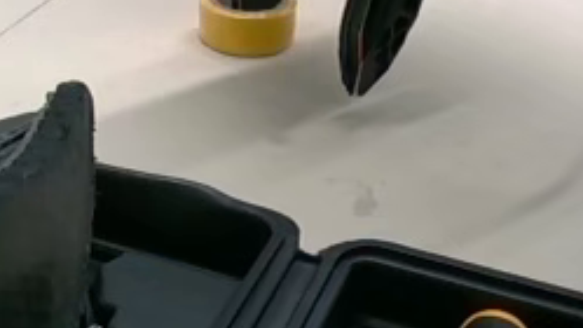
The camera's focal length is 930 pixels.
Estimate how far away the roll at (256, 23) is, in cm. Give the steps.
Physical size ≈ 4.8 cm
Opposite edges: (199, 14), (294, 29)
Size in pixels = √((294 − 199)² + (29 − 14)²) = 96 px
Distance from the camera = focal length × physical size / size in pixels = 930 × 4.8 / 96 = 46.5 cm
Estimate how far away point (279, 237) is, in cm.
27.1
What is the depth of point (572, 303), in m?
0.26
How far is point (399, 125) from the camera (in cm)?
42.4
